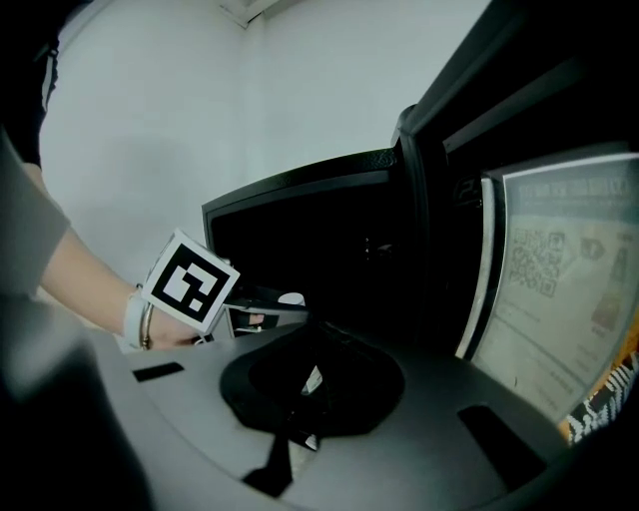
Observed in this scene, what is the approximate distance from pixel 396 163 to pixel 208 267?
190 mm

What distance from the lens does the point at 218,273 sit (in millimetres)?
119

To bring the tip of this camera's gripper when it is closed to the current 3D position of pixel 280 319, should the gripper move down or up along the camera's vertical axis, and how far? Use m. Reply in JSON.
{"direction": "down", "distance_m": 0.033}

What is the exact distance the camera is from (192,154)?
450 mm

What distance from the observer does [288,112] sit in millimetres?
485

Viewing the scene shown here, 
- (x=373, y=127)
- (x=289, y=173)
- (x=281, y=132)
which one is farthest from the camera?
(x=281, y=132)

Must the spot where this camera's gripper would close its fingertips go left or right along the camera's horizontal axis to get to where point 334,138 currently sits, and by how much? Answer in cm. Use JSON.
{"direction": "right", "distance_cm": 6.2}

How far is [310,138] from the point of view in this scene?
1.567ft

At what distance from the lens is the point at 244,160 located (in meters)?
0.564

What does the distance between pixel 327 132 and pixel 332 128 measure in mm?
22

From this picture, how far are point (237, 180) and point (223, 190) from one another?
0.278 feet

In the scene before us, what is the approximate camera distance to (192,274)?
10.5cm

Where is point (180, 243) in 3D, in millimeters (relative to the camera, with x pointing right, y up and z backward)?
(-115, 6, -99)

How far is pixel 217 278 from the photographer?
11.8 cm

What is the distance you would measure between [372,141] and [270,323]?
53.8cm

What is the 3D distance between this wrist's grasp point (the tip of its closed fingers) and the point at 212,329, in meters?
0.098

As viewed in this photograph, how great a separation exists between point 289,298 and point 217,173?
69.1 centimetres

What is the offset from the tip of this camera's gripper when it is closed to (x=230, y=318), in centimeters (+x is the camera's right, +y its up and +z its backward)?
(-7.9, -1.4, -2.0)

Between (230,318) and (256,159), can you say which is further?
(256,159)

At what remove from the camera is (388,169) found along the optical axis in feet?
0.389

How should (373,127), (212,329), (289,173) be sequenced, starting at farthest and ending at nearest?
(373,127) > (289,173) > (212,329)

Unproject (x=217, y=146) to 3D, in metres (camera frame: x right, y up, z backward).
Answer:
(-0.480, 0.490, -0.545)

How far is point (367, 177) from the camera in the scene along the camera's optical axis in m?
0.128

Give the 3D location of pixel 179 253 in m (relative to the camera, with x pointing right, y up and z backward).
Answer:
(-0.116, -0.003, -0.098)

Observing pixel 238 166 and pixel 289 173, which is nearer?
pixel 289 173

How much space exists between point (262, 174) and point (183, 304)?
63.6 cm

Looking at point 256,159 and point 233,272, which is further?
point 256,159
